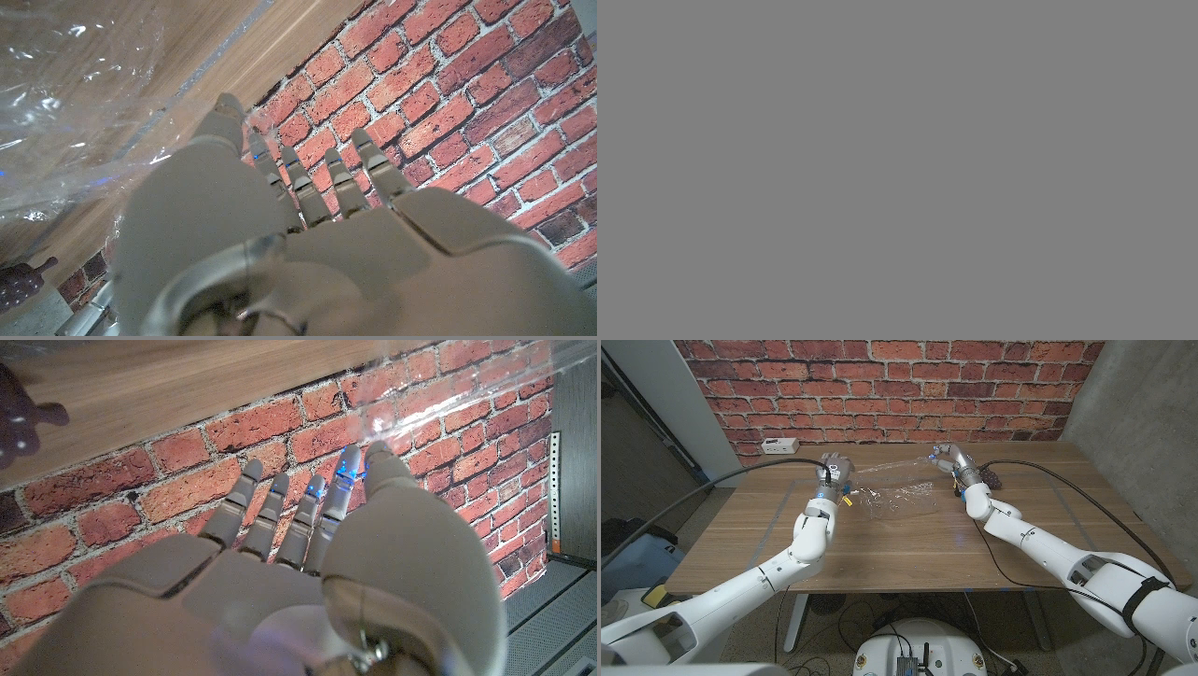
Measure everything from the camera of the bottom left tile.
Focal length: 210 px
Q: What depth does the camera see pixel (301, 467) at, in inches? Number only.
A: 17.8
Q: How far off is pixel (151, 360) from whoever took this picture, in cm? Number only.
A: 18.3
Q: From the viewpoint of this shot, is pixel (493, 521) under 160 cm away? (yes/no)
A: yes
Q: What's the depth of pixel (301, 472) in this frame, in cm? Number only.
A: 45.3
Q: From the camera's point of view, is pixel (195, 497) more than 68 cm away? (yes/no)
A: no
